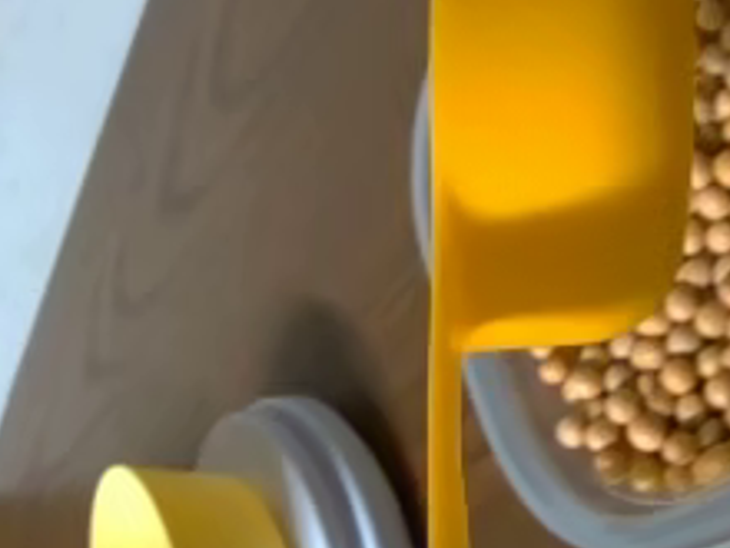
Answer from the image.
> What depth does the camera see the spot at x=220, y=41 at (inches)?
20 inches, roughly.
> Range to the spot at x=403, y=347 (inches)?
Roughly 15 inches from the viewpoint.
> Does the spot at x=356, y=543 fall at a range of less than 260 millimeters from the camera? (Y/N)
N
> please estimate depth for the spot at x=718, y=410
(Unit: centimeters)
Estimated at 19 centimeters.
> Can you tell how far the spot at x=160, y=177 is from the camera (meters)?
It's 0.60 meters away.
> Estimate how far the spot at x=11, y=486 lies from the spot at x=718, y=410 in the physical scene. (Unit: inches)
Somewhere around 36 inches.
